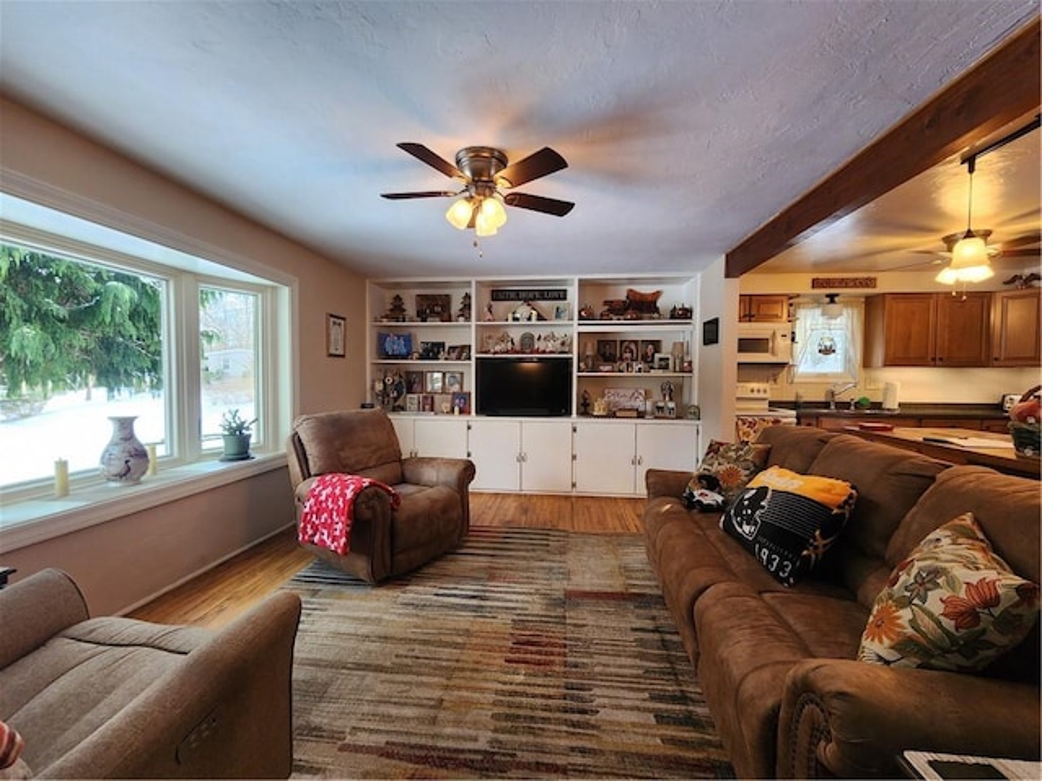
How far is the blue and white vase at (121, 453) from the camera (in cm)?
228.9
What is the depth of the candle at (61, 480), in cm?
205.3
